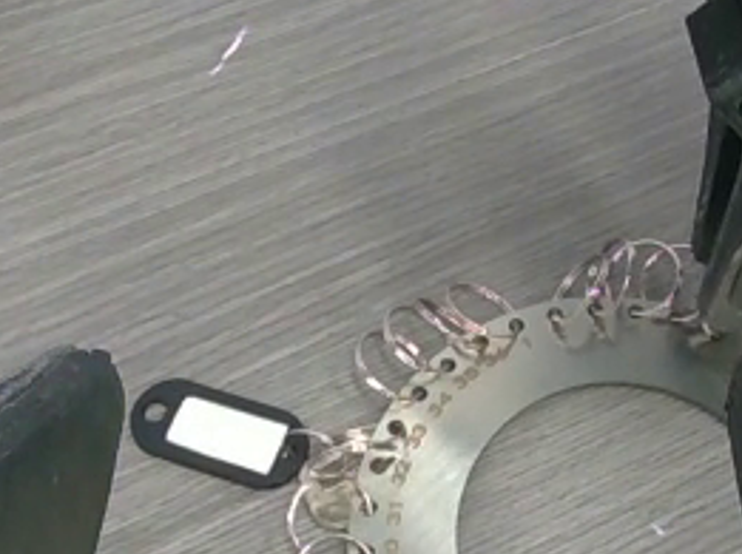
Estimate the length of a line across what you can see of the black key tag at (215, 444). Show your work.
True size ~ 2.1 cm
Opposite edges: (206, 473), (231, 395)
Size in pixels = sqrt((231 - 206)**2 + (473 - 395)**2) = 82 px
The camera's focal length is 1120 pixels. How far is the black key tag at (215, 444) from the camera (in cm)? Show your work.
Depth = focal length * true size / size in pixels = 1120 * 2.1 / 82 = 28.7 cm
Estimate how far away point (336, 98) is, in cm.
35.3
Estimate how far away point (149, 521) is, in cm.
27.7
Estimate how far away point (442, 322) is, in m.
0.309
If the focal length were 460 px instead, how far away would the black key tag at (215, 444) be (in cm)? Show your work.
Depth = focal length * true size / size in pixels = 460 * 2.1 / 82 = 11.8 cm
